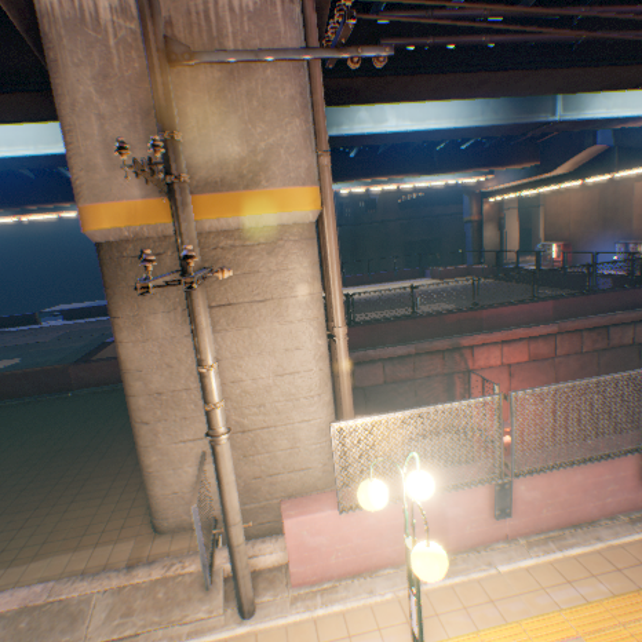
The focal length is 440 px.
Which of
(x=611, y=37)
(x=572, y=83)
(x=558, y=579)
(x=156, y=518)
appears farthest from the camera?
(x=572, y=83)

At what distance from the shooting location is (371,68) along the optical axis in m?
10.1

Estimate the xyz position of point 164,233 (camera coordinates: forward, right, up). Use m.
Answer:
(6.06, -2.12, 1.18)

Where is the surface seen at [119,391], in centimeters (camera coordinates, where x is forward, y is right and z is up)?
(1452, -662, -235)

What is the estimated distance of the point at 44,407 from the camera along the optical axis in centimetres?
1375

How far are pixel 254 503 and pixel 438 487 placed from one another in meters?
3.02

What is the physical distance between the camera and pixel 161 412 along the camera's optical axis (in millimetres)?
6442

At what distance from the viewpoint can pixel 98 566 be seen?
20.2ft

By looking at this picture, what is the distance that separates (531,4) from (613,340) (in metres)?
13.5

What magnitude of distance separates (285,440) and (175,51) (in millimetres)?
5156

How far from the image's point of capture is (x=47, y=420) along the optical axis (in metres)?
12.5

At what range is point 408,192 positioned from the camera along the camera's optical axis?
48948 millimetres

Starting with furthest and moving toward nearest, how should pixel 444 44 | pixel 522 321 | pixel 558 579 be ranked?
pixel 522 321 > pixel 444 44 > pixel 558 579

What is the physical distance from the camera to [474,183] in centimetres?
3671

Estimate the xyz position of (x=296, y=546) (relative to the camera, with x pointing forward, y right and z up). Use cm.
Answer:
(548, -30, -285)

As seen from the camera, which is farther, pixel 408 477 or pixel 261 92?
pixel 261 92

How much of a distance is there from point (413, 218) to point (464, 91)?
3856cm

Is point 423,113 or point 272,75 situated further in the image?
point 423,113

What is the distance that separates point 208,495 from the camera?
6.42 m

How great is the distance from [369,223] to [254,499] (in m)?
45.8

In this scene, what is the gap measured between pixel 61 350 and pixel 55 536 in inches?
728

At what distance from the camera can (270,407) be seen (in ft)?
22.0

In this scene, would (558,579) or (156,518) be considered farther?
(156,518)
